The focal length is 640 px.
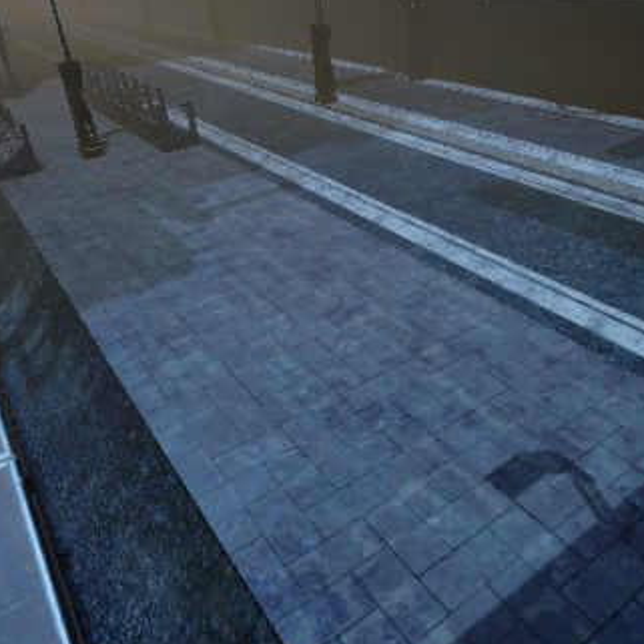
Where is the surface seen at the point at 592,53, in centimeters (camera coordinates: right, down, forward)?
(767, -760, 1674)

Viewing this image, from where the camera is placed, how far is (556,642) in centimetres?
515

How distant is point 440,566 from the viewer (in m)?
5.85

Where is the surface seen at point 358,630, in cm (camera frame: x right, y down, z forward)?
(33, 244, 548)

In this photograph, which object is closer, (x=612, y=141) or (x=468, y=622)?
(x=468, y=622)

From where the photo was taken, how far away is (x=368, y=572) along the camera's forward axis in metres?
5.91

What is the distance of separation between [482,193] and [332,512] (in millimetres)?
8453

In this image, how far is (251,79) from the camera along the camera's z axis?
25.1 m

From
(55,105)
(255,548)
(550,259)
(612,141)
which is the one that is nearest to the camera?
(255,548)

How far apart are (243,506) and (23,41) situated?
4493 cm

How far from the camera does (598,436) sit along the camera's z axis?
6.87 m

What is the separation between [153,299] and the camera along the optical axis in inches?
414

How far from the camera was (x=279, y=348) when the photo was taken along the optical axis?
8.98 meters

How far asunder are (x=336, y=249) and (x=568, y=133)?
837 centimetres

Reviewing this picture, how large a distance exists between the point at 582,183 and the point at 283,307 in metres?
7.23

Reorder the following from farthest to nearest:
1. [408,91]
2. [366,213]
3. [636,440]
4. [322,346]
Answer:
[408,91]
[366,213]
[322,346]
[636,440]

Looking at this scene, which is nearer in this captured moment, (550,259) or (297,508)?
(297,508)

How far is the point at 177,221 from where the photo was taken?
43.3 ft

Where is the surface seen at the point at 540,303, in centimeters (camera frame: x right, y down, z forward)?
(323, -29, 916)

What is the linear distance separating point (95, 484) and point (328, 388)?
3069 mm

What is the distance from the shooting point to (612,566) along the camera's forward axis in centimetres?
561

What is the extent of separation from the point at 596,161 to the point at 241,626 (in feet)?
40.1

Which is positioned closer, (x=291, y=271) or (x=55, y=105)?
(x=291, y=271)
